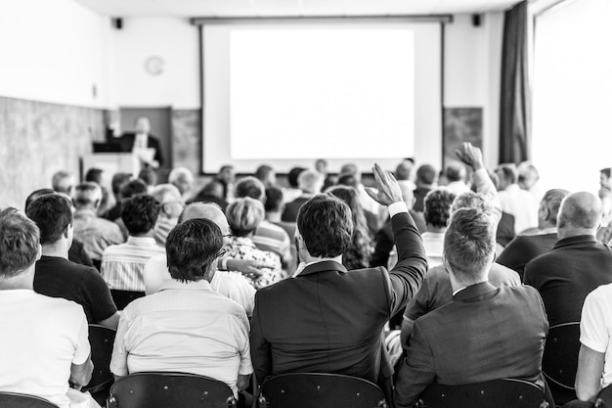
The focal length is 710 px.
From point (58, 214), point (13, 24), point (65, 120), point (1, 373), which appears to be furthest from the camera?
point (65, 120)

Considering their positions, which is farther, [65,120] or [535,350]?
[65,120]

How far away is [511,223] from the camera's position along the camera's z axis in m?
5.49

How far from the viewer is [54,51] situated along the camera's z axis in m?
9.59

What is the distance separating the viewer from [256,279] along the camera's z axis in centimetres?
394

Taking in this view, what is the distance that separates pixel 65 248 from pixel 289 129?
28.8ft

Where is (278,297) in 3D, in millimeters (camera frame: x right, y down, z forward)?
(-99, 335, 2521)

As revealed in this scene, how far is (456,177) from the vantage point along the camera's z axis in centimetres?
693

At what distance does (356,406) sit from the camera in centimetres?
245

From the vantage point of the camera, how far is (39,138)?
9359 mm

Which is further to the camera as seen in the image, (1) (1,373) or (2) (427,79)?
(2) (427,79)

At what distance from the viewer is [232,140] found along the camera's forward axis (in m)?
12.0

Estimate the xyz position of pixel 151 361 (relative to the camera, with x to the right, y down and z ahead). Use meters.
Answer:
(-0.57, 0.58, 2.60)

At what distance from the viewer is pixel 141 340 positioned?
2.61 metres

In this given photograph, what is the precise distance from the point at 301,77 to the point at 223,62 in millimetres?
1341

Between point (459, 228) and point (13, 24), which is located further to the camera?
point (13, 24)

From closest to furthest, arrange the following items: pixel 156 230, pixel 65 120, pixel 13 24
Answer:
pixel 156 230, pixel 13 24, pixel 65 120

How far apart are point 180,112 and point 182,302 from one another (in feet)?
31.8

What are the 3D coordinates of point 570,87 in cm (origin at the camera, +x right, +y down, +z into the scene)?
(356, -156, 950)

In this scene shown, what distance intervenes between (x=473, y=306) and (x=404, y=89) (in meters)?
9.68

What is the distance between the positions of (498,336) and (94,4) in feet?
31.6

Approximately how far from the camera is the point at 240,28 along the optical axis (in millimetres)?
11734

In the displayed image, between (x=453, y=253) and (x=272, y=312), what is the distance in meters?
0.69
